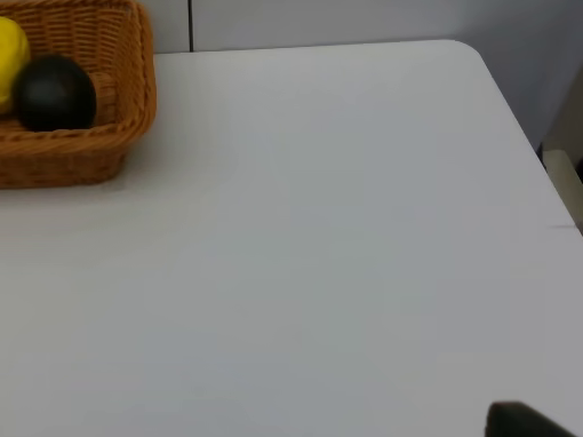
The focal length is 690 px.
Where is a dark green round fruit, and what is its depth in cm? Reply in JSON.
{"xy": [53, 95], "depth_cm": 51.1}
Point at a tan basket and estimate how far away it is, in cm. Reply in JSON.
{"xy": [101, 31], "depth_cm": 60.1}
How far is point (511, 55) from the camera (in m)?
0.689
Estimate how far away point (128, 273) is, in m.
0.473
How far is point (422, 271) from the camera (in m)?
0.473
